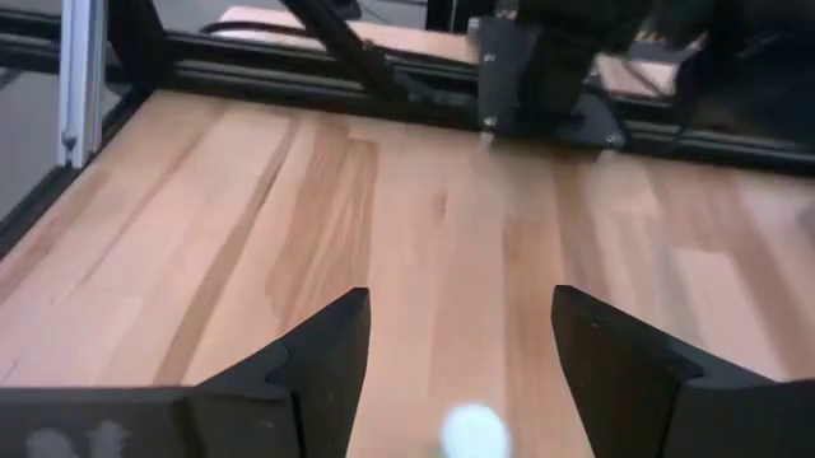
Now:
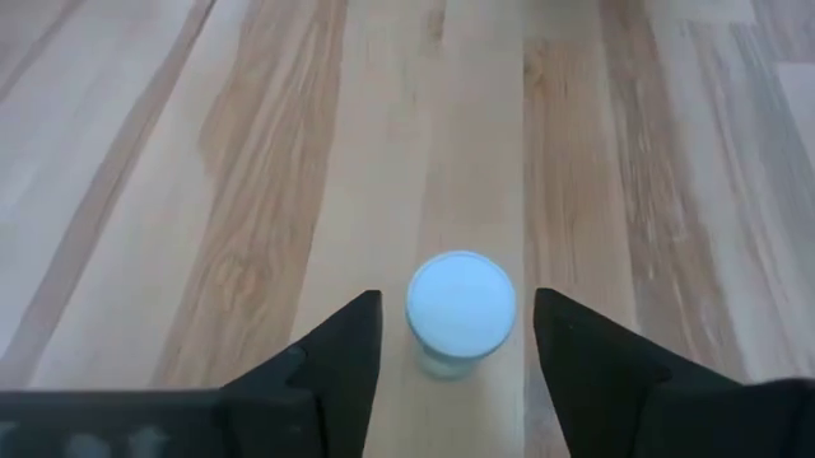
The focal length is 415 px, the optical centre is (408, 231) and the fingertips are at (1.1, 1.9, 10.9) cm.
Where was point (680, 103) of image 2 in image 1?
[611, 273]
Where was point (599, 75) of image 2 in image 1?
[555, 249]
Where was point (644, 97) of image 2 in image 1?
[586, 265]
